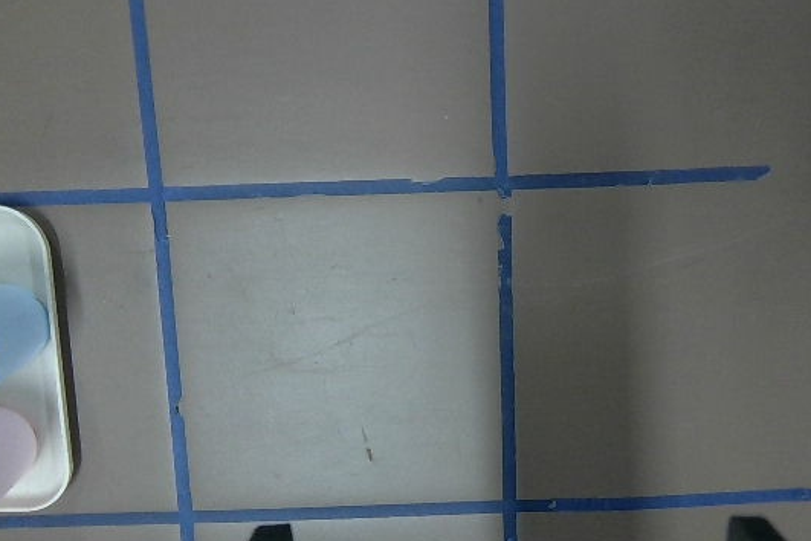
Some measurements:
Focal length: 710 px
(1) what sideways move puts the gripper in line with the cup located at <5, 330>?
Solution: 30.4 cm left
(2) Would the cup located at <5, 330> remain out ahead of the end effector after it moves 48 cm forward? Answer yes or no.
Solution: no
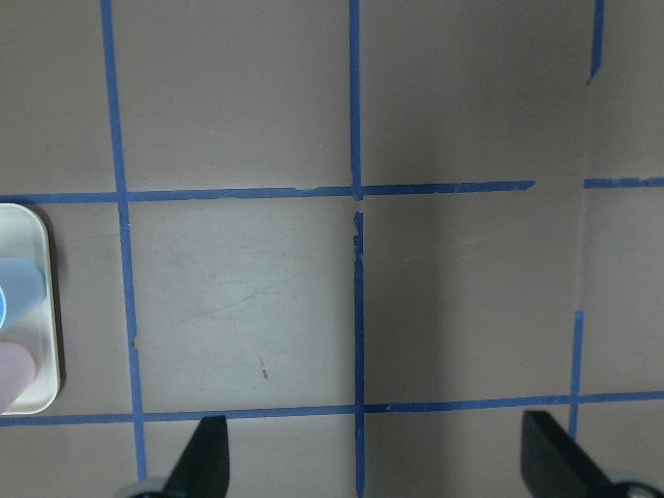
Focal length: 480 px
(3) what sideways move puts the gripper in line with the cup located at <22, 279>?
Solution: 31.1 cm left
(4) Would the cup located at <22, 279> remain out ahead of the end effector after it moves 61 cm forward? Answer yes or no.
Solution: no
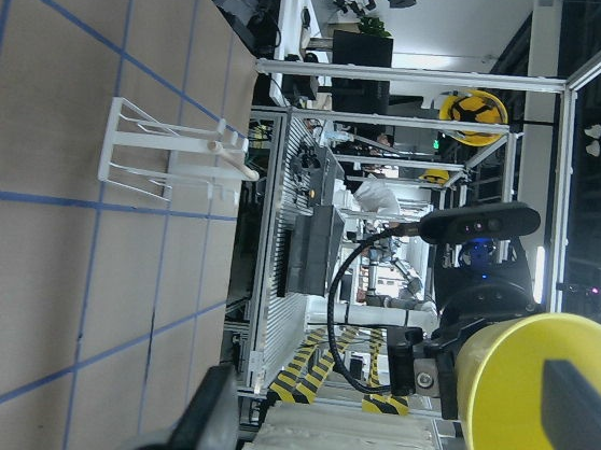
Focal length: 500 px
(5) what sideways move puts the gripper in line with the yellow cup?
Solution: 7.1 cm right
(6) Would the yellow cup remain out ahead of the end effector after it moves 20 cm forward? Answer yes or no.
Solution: no
